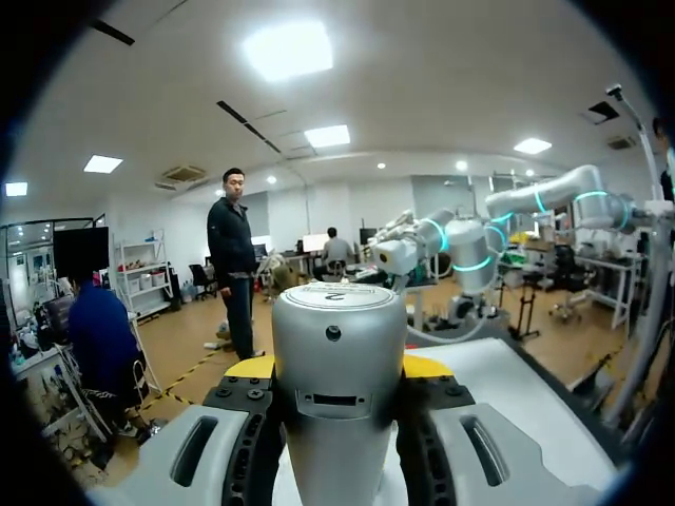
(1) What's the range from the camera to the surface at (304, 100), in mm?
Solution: 1931
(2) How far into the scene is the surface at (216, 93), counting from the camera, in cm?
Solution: 140.3
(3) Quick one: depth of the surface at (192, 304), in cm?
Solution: 406.5
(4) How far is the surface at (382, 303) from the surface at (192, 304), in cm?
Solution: 528.5
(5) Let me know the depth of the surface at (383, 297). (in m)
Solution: 0.082
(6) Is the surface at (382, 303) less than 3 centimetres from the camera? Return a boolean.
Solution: false
